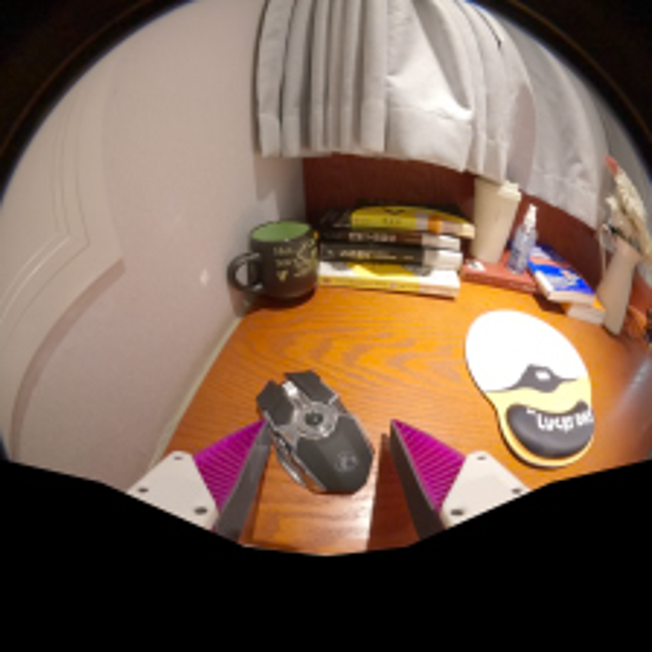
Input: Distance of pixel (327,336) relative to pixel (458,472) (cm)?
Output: 23.1
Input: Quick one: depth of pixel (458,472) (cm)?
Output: 8.4
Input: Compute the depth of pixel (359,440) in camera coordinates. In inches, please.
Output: 6.9
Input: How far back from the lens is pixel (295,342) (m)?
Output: 0.298
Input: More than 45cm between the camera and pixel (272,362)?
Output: Nope
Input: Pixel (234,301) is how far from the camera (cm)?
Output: 31.7
